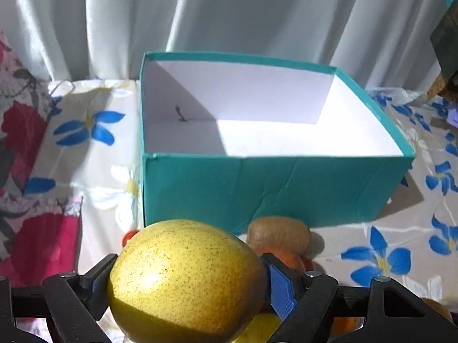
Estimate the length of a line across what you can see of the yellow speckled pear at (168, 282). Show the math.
Real size ≈ 6.0 cm
Edges: (107, 282), (267, 282)
Size in the image = 267 - 107 = 160 px
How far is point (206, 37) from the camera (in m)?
0.50
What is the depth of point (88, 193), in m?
0.35
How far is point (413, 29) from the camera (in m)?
0.50
